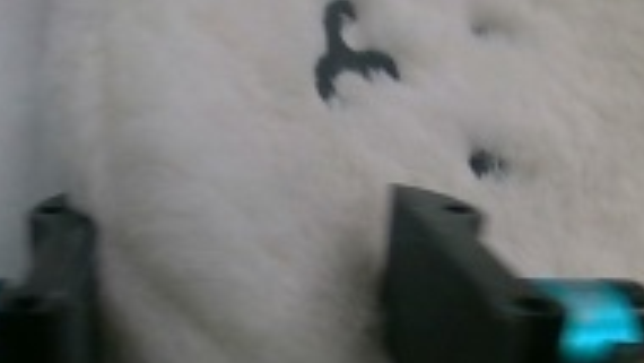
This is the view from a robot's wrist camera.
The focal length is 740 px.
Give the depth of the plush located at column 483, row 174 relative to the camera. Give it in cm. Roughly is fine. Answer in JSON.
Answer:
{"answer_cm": 13}
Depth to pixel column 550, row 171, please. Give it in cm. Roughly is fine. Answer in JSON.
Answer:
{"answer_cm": 14}
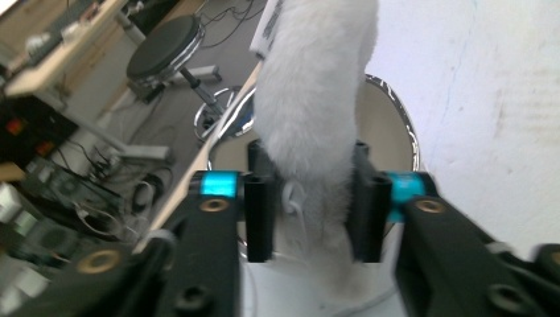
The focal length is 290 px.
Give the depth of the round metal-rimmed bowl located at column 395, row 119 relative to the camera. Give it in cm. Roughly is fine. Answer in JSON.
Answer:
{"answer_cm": 17}
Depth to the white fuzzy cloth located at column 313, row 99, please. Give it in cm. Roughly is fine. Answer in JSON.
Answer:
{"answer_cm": 9}
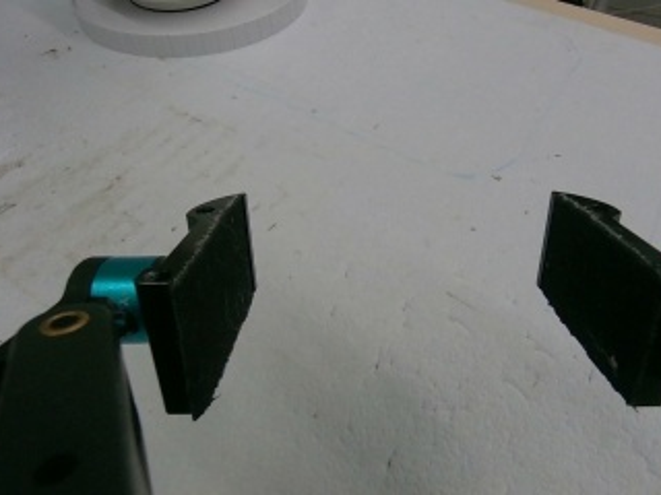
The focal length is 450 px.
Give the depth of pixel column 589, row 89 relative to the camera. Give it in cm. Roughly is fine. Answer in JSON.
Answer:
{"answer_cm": 26}
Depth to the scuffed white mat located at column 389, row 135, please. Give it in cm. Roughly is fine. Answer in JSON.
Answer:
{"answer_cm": 24}
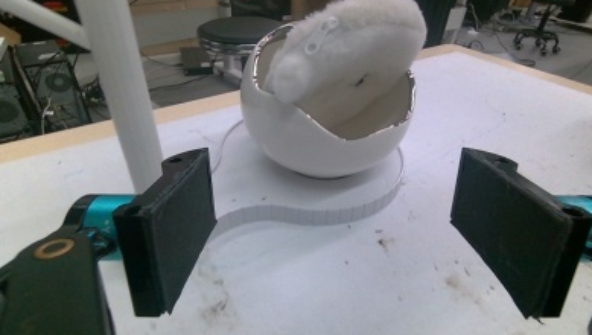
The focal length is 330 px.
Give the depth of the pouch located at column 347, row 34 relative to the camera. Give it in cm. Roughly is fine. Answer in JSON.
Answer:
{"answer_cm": 19}
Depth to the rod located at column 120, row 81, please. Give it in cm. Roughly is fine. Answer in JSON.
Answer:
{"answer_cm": 16}
